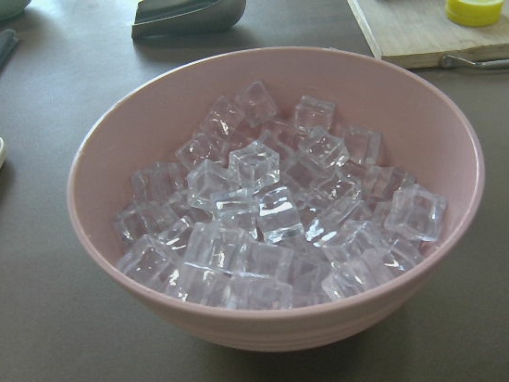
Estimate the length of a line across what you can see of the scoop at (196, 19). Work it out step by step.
Actual span ≈ 11.9 cm
Endpoints: (135, 19), (239, 19)
Span in pixels = 239 − 135 = 104 px
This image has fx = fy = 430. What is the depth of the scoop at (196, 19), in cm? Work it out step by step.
Depth = focal length × actual span / span in pixels = 430 × 11.9 / 104 = 49.2 cm
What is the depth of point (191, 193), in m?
0.251
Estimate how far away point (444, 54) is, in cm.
43.7
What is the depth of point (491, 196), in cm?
32.4
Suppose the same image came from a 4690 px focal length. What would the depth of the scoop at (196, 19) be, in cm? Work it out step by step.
Depth = focal length × actual span / span in pixels = 4690 × 11.9 / 104 = 536.6 cm
